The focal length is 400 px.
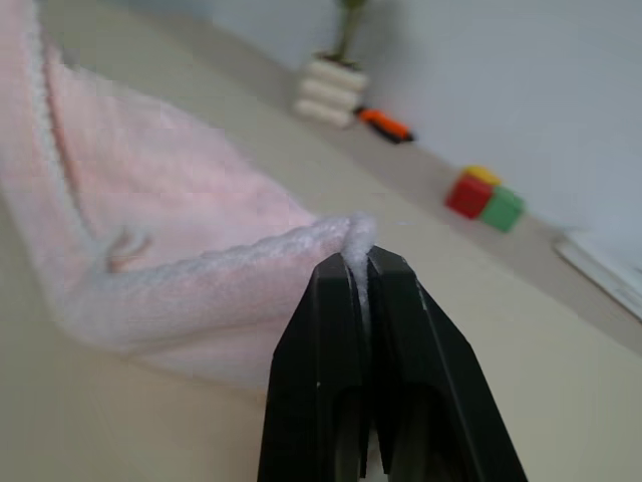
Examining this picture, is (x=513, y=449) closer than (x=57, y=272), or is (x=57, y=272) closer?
(x=513, y=449)

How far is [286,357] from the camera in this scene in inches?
2.53

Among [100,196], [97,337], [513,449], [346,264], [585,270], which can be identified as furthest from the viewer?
[585,270]

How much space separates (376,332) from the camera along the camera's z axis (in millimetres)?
71

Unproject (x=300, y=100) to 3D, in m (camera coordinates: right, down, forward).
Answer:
(-0.023, -0.187, 0.534)

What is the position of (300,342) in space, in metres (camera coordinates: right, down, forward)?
(-0.003, 0.017, 0.066)

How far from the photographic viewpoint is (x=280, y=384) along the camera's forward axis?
2.39 inches

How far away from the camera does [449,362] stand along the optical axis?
6.1cm

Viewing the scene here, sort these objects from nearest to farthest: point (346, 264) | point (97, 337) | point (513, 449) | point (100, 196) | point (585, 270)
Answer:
point (513, 449), point (346, 264), point (97, 337), point (100, 196), point (585, 270)

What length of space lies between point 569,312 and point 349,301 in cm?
38.1

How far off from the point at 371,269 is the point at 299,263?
26 millimetres

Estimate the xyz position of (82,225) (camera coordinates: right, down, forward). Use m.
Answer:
(-0.123, -0.008, 0.206)

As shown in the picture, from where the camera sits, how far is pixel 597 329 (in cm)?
36.0

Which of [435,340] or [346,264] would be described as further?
[346,264]

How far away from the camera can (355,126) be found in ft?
1.967

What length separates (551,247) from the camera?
0.483m

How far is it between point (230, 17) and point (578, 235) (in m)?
0.735

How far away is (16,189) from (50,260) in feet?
0.178

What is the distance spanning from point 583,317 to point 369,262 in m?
0.380

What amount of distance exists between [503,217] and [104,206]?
0.416m

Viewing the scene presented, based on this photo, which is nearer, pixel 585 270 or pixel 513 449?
pixel 513 449

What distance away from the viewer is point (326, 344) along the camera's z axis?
0.062 meters

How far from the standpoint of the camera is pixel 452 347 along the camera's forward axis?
64mm
